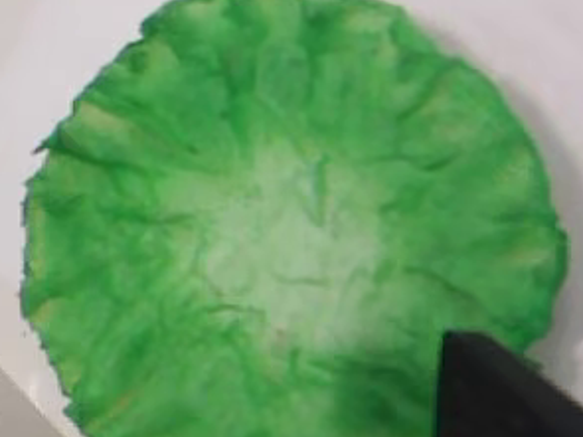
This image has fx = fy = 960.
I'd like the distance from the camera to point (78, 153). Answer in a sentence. Its depth is about 20.7 centimetres.
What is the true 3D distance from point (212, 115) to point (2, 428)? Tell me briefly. roughly 10.9 centimetres
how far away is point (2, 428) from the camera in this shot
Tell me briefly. Estimated at 24.8 centimetres.
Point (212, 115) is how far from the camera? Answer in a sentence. The camera is 19.6 centimetres from point (212, 115).
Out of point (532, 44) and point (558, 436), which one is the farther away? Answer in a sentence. I'd go with point (532, 44).
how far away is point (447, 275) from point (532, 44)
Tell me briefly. Just about 5.8 centimetres.
